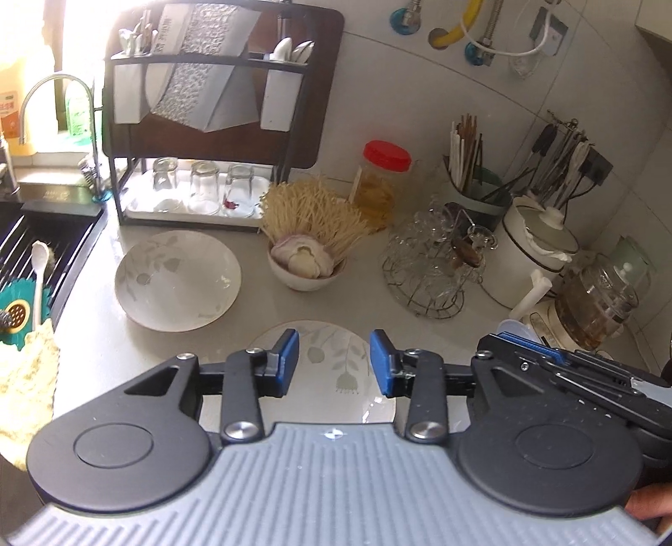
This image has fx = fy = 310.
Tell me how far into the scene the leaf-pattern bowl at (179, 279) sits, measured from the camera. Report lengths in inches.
16.6 in
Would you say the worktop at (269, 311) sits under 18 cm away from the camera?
No
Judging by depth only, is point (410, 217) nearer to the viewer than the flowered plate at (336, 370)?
No
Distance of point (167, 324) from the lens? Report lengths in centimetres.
36.7 cm
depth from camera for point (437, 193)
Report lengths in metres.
0.614 m
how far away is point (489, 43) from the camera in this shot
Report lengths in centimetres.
42.7 cm
